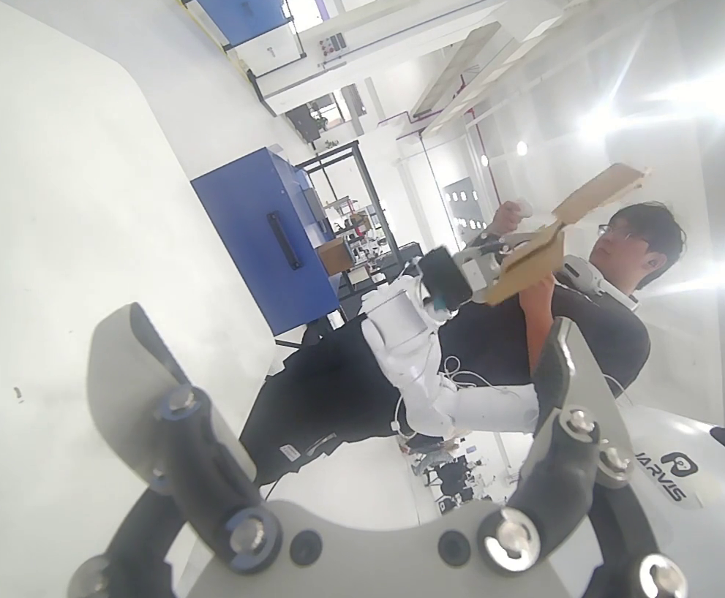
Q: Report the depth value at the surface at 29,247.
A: About 31.1 cm.
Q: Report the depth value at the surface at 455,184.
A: About 767.7 cm.
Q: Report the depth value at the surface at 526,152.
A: About 613.7 cm.
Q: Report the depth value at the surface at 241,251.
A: About 80.6 cm.
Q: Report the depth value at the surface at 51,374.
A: About 28.3 cm.
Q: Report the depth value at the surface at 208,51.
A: About 428.0 cm.
